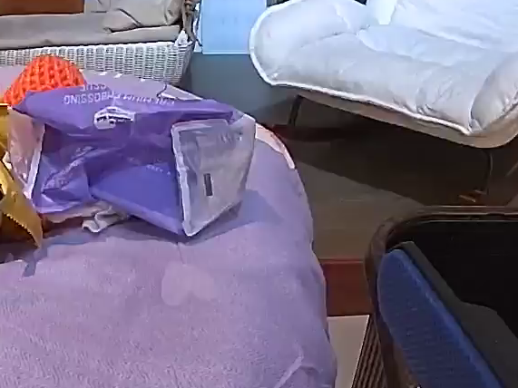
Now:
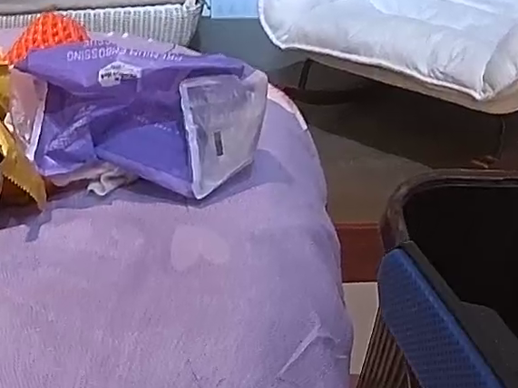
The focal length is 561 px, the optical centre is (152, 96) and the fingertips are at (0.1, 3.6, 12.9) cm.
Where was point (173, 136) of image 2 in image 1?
[165, 177]
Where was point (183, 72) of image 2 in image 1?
[175, 117]
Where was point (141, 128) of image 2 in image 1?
[135, 169]
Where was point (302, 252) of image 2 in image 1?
[288, 289]
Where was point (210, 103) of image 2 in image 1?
[200, 146]
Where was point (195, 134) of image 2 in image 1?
[186, 175]
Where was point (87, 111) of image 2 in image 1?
[83, 152]
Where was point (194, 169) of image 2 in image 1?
[185, 208]
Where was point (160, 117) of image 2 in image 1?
[152, 158]
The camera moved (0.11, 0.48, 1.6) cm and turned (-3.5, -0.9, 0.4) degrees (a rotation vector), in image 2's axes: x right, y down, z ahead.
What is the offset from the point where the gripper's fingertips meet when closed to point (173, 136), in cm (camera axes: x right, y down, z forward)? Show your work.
Same point in image 1: (165, 177)
Lens distortion: small
With the camera's turn undone = (165, 177) rotated by (3.5, 0.9, -0.4) degrees = (174, 142)
Shift in y = 142 − 136 = 6 px, too small to triangulate
Estimated depth ≈ 32.3 cm
Right of the camera = (x − centre x) × depth ÷ focal length = (173 − 152) × 32.3 ÷ 561 = 1.2 cm
Down from the camera = (y − centre y) × depth ÷ focal length = (136 − 96) × 32.3 ÷ 561 = 2.3 cm
From the fingertips = (right, down, depth) − fingertips = (1.2, 2.3, 32.3) − (0.1, 3.6, 12.9) = (1.1, -1.3, 19.4) cm
Is that point where the fingertips would close? no
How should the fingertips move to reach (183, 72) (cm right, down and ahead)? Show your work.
Same point in image 1: (175, 117)
Lens distortion: too large to triangulate
Estimated depth ≈ 31.2 cm
Right of the camera = (x − centre x) × depth ÷ focal length = (183 − 152) × 31.2 ÷ 561 = 1.7 cm
Down from the camera = (y − centre y) × depth ÷ focal length = (72 − 96) × 31.2 ÷ 561 = -1.3 cm
From the fingertips = (right, down, depth) − fingertips = (1.7, -1.3, 31.2) − (0.1, 3.6, 12.9) = (1.6, -4.9, 18.3) cm
Is that point where the fingertips would close? no
